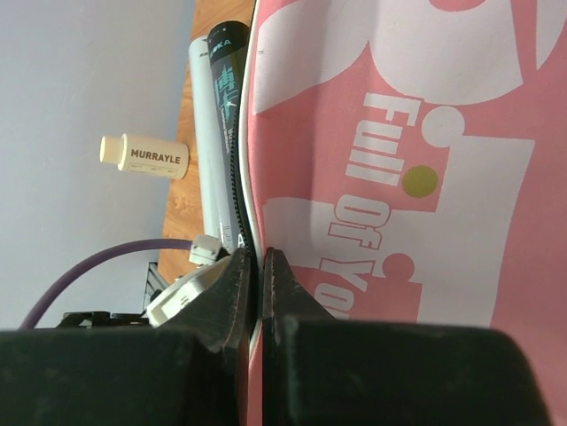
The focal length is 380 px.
How far would I have to move to get from point column 232, row 314 to point column 44, row 323 in a straight line? Use m.
It's about 0.891 metres.
How far would I have to move to get from point column 477, row 229 to point column 439, row 51 in a straight line? Use m.
It's about 0.069 metres.
How far would I have to move to get from point column 50, row 42 to point column 58, row 229 in a straight line? Use m.
It's about 0.370 metres.
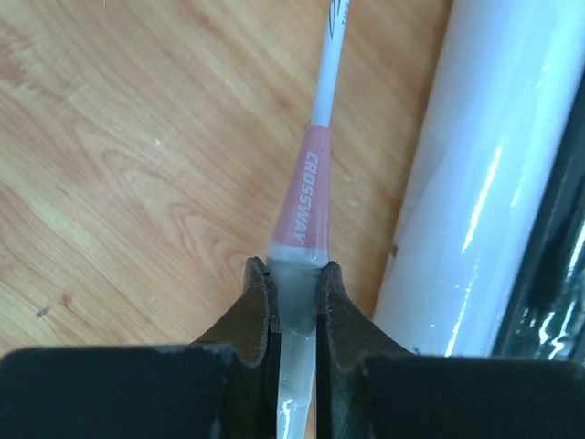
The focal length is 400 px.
How far would I have to move to get from point column 193, row 155 to point column 79, row 231 in a straight line? Use m.
It's about 0.074 metres.
How far would I have to move to get from point column 194, row 281 to point column 462, row 276 in a straight line? Use m.
It's about 0.144 metres.
How far would I have to move to get from point column 212, row 270 to point column 208, row 32 in a straight line? Use m.
It's about 0.127 metres.
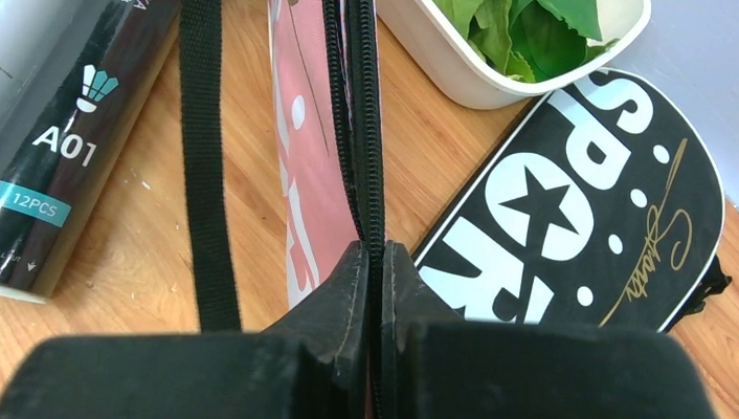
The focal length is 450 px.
How far would I have to move to get from point column 586, row 312 to point column 45, row 100 in a straight line? Use m.
It's about 0.414 metres.
How far would I have to move to get from point column 738, row 267 to point column 252, row 194 in a straight line? Use m.
It's about 0.527 metres.
How far would I have to move to get from point column 455, row 130 to point column 467, row 48 in a straight line? Use m.
It's about 0.091 metres.
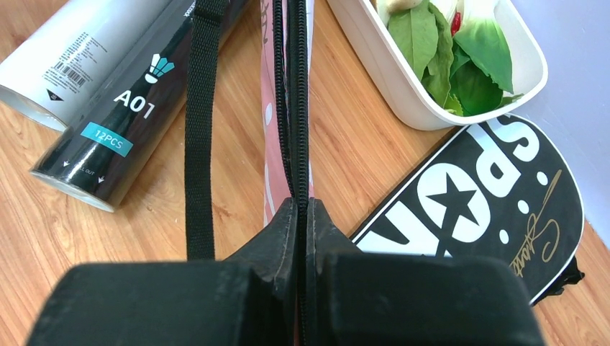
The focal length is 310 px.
How far would I have to move to get from point column 564, row 76 to point column 466, row 84 in a straight line? Use m.
It's about 0.217 metres.
How far would I have to move to get from point column 288, row 152 to point column 156, row 109 in a straight line? Use m.
It's about 0.188 metres.
How far would I have to move to get from point column 562, row 238 to point column 296, row 89 in a straight line? Use m.
It's about 0.496 metres.
